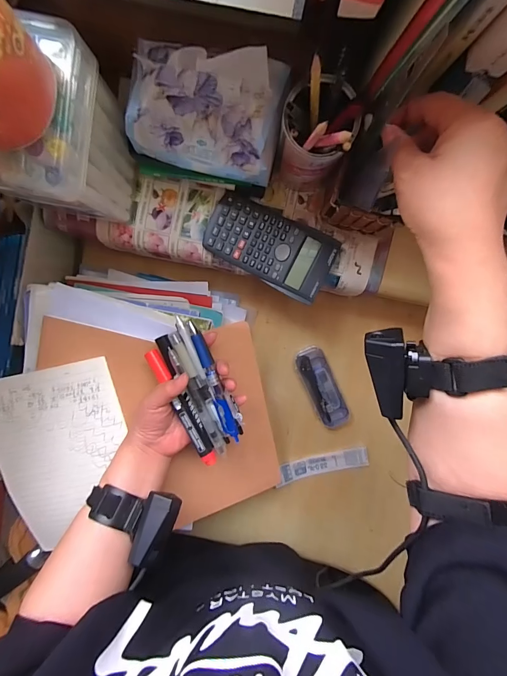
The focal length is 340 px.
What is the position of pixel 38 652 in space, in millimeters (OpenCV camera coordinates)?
(-163, 238, 260)

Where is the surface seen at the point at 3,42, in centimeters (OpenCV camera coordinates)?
(-13.8, -16.3, 18.9)

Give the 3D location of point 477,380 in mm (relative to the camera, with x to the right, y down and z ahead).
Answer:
(155, 29, 236)

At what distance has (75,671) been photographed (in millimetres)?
247

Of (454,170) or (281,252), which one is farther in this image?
(281,252)

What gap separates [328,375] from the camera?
0.513 metres

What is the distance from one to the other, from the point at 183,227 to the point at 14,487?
399mm

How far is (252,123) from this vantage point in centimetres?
29.3

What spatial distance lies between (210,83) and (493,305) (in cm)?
27.5

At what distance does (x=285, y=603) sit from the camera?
32.0 cm

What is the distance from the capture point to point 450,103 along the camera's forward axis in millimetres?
229

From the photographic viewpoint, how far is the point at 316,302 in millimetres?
510

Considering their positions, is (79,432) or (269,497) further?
(269,497)

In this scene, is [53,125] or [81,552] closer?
[53,125]

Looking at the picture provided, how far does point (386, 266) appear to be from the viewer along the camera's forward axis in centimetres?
41.6

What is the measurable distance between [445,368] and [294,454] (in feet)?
1.156

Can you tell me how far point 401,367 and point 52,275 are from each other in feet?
1.512

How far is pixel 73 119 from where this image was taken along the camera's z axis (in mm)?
264

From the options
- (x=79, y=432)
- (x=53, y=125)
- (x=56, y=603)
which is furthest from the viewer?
(x=79, y=432)

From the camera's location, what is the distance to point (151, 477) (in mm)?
390

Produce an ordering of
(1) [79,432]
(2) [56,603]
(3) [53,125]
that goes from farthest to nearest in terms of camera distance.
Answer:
(1) [79,432] > (2) [56,603] > (3) [53,125]

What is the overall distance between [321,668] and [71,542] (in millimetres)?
257

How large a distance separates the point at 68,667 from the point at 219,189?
45.5cm
